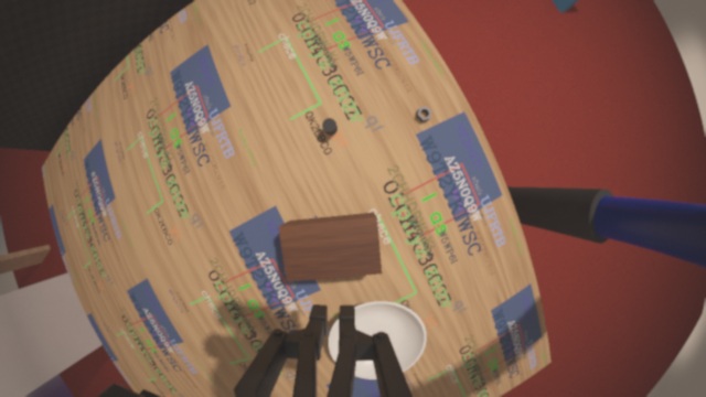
- distance from camera to the nut seen at <424, 109>?
- approximately 30.1 cm
- distance from camera to the surface at <281, 395>?
- approximately 33.0 cm
- distance from camera to the cap seen at <330, 126>?
- approximately 28.8 cm
